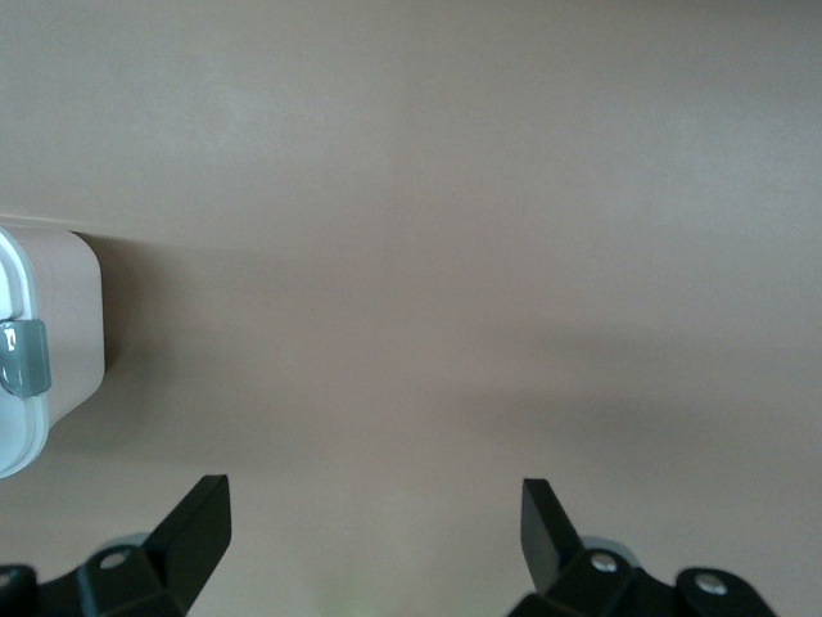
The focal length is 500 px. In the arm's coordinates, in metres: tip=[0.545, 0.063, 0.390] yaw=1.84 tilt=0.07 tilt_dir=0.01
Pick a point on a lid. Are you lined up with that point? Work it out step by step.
Lid: pixel (23, 347)
Spot straight below the gripper: (407, 299)
Error right in the picture ≈ -0.319 m
Error up in the picture ≈ -0.014 m
Picture right, in the arm's axes = (cos(yaw), sin(yaw)) = (cos(1.84), sin(1.84)) = (-0.266, 0.964)
Picture up, in the arm's axes = (-sin(yaw), cos(yaw)) = (-0.964, -0.266)
Move = error right · picture right + error up · picture up = -0.319 · (-0.266, 0.964) + (-0.014) · (-0.964, -0.266) = (0.098, -0.304) m
Goal = tip + move = (0.545, 0.063) + (0.098, -0.304) = (0.643, -0.241) m
Length of the move = √(0.098² + (-0.304)²) = 0.319 m
Lined up (within 0.02 m)? 0.319 ≥ 0.02, so no
